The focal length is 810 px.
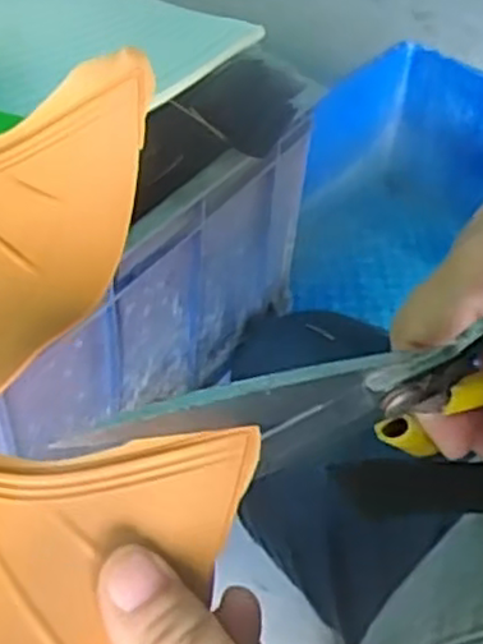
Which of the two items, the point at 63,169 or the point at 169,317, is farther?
the point at 169,317

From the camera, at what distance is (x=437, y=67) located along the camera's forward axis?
1.094 metres

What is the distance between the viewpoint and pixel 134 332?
51.3 centimetres

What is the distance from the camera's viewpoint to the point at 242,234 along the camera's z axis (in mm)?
562

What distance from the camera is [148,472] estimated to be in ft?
0.693

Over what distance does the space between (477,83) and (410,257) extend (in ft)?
0.859

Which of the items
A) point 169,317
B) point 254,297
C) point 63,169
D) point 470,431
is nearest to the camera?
point 63,169

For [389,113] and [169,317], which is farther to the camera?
[389,113]

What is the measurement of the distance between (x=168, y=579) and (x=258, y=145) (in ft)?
1.016

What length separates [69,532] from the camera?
0.205 m

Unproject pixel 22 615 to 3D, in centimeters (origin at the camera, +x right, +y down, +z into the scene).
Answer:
(-5.1, 6.7, 19.6)

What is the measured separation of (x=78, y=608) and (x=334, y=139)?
103.8cm

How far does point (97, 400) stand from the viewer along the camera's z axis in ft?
1.720

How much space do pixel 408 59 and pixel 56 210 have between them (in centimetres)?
97.8

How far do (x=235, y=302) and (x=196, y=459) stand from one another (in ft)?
1.397

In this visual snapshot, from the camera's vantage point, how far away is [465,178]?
118.1 cm

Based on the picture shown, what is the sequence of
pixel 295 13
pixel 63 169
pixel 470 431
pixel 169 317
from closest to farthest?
1. pixel 63 169
2. pixel 470 431
3. pixel 169 317
4. pixel 295 13

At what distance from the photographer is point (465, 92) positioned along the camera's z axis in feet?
3.582

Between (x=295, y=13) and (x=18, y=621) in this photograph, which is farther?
(x=295, y=13)

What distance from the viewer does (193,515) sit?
21.0 centimetres

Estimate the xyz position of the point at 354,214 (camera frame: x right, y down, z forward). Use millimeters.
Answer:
(167, -165, 1213)

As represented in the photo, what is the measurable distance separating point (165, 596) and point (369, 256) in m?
1.027

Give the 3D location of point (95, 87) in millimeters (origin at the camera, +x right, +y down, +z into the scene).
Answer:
(-46, -73, 242)
